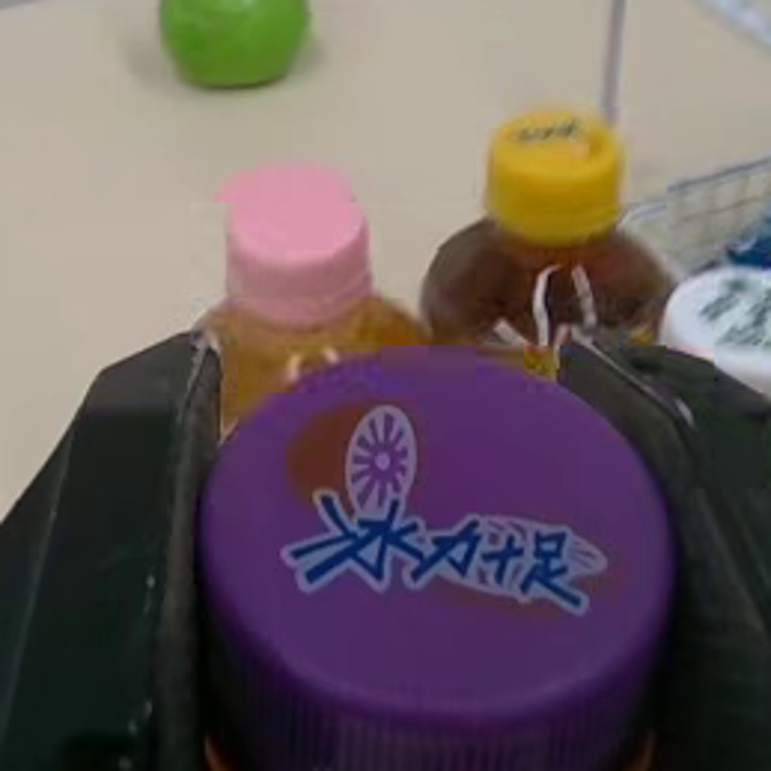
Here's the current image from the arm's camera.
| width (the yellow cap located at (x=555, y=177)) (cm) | 3 |
